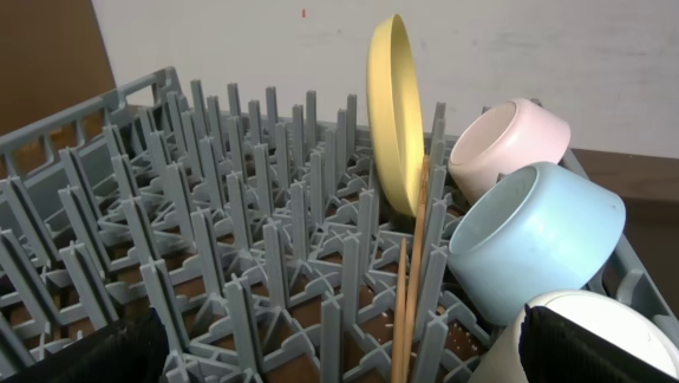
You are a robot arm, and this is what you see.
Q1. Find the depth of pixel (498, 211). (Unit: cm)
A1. ~25.4 centimeters

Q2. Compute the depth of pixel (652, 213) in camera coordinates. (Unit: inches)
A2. ~17.0 inches

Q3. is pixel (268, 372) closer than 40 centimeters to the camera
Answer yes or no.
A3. yes

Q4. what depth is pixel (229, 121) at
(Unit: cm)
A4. ~47.0 centimeters

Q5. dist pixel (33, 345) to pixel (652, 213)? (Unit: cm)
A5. ~60.1 centimeters

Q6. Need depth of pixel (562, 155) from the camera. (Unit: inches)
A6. ~12.8 inches

